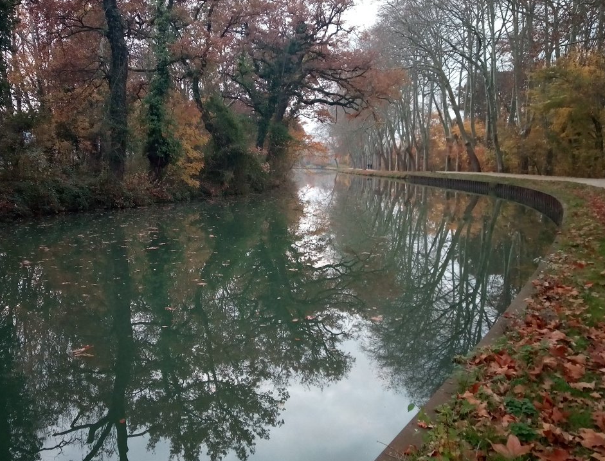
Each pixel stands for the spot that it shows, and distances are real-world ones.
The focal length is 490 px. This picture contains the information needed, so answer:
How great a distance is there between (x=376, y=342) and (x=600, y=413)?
301 cm

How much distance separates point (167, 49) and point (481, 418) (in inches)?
773

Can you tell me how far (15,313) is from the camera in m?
6.52

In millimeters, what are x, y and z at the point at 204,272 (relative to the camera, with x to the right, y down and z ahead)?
(-1872, 793, 9328)

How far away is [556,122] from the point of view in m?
25.3

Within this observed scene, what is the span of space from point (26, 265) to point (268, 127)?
839 inches

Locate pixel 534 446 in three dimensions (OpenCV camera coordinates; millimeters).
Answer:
(1313, 1226, 2899)

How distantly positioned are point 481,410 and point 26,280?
7603 millimetres

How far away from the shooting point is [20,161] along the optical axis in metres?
16.6

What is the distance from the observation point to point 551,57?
30804 millimetres

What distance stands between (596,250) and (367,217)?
39.4 ft

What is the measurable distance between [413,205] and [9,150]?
17216mm

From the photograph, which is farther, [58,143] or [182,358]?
[58,143]

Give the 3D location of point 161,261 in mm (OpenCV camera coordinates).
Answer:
(-2884, 638, 9934)

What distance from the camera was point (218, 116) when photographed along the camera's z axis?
2490cm

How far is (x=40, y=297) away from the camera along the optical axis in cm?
723

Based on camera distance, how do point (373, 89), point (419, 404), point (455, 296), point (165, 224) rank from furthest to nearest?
point (373, 89) → point (165, 224) → point (455, 296) → point (419, 404)

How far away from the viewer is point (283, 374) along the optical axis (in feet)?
16.7

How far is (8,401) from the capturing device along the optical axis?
4.21m

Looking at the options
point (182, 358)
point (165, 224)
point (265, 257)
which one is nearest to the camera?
point (182, 358)

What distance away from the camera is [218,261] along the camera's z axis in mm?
10276

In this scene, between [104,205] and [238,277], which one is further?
[104,205]

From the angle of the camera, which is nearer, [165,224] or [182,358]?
[182,358]
